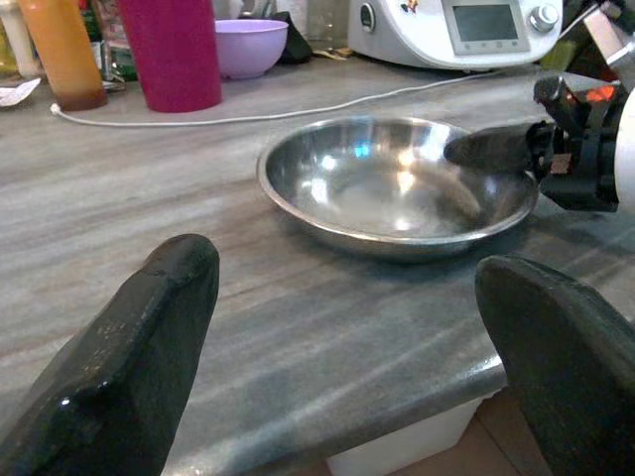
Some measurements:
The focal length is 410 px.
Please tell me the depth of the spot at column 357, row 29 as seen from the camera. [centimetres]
64
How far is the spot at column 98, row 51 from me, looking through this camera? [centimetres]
50
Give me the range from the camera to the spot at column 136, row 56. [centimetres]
41
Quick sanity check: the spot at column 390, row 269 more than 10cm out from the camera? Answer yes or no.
Yes.
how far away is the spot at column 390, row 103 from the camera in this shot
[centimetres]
45
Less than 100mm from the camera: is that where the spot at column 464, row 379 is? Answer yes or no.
No.
